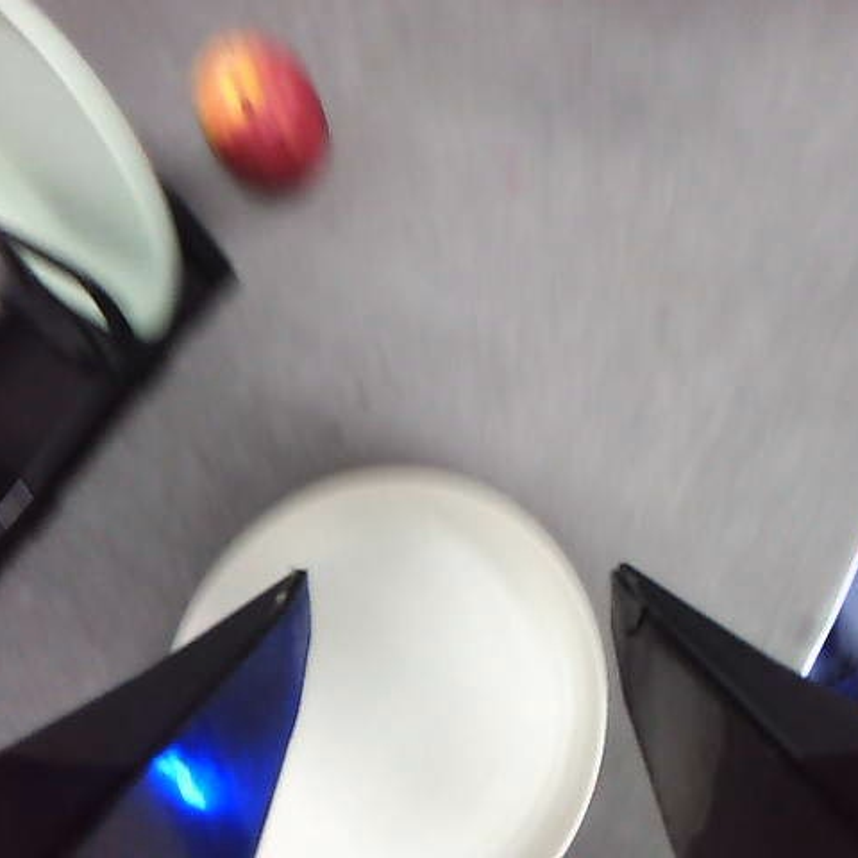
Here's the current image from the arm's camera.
Question: What is the remaining forward travel for the fingers to reach the plate at pixel [445, 740], in meters?
Answer: approximately 0.179 m

Question: For alignment with the plate at pixel [445, 740], how should the TCP move sideways and vertically in the tool frame, in meters?
Answer: left by 0.007 m and down by 0.187 m

